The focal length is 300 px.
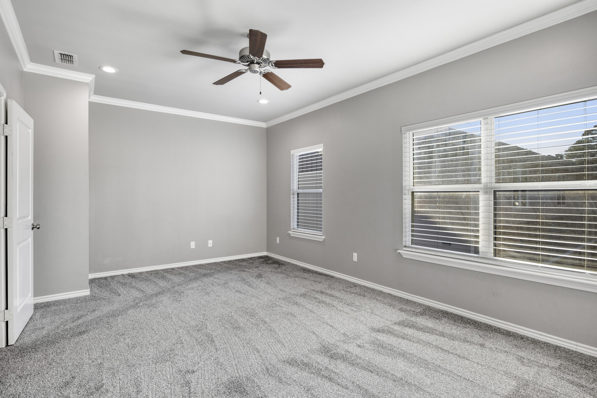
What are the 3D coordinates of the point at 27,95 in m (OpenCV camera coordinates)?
(-3.00, -1.15, 3.37)

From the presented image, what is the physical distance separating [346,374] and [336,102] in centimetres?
356

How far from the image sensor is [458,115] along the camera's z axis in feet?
9.97

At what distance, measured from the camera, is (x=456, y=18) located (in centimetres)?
250

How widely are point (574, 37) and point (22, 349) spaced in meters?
4.96

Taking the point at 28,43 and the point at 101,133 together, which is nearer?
the point at 28,43

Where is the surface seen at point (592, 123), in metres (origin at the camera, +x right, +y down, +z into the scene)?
(2.24, -0.58, 2.31)

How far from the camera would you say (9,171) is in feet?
7.98

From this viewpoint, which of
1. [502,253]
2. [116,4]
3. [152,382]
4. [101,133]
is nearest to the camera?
[152,382]

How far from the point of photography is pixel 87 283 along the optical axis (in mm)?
3660

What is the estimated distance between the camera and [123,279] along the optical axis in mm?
4301

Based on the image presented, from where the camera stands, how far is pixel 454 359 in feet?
7.34

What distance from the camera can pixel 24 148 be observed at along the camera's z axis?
2.81 metres

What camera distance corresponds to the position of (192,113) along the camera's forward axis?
5227mm

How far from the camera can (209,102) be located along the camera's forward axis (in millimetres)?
4699

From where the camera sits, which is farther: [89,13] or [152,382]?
[89,13]

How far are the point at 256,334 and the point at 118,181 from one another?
3385 millimetres

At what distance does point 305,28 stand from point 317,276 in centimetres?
325

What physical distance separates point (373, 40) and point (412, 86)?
882 mm

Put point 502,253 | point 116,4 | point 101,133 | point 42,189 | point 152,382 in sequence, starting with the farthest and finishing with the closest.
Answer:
1. point 101,133
2. point 42,189
3. point 502,253
4. point 116,4
5. point 152,382

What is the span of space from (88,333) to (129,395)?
45.9 inches

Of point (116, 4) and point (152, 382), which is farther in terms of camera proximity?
point (116, 4)

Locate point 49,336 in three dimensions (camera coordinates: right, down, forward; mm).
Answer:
(-2135, 1181, 2607)
